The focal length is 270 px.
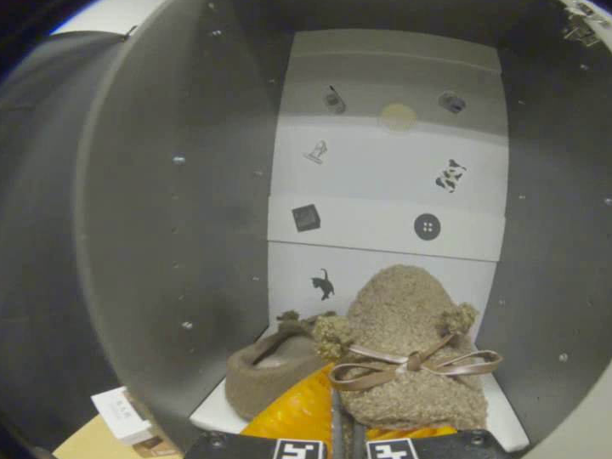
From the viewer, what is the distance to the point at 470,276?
1.100 feet

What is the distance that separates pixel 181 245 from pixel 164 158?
85 millimetres

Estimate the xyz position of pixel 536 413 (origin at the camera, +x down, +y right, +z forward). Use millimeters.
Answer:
(199, 217, 125)

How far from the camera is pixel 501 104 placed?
0.990 ft

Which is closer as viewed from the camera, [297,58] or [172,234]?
[172,234]

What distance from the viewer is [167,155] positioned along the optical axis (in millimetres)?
191

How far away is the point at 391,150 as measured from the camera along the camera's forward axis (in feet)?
1.157

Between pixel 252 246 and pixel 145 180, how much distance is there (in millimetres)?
199

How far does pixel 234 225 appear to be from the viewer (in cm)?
30.5

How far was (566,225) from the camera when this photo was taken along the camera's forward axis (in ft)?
0.570

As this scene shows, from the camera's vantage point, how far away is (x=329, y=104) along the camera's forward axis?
0.368 metres

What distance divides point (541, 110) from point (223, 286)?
452 millimetres

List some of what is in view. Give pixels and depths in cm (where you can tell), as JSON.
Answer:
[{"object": "shoe cabinet", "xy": [173, 228], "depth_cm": 20.8}, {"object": "fuzzy tan shoe", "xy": [411, 348]}]

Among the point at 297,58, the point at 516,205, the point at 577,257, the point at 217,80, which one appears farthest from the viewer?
the point at 297,58

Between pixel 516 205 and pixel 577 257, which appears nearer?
pixel 577 257

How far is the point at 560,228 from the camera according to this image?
0.602 feet

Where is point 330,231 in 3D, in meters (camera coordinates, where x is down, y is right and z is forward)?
(0.003, 0.033, 0.380)

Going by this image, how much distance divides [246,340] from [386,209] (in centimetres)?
27.8
